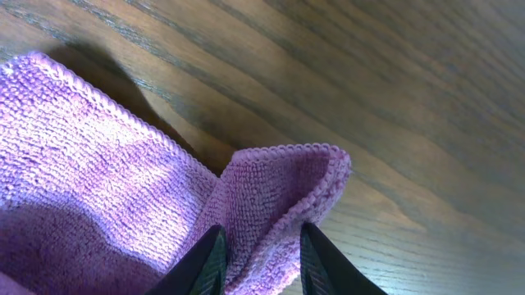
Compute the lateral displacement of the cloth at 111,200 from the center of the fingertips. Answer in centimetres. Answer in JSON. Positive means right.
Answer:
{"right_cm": -5.8}
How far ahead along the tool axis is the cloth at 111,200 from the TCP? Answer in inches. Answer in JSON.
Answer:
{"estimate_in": 0.5}
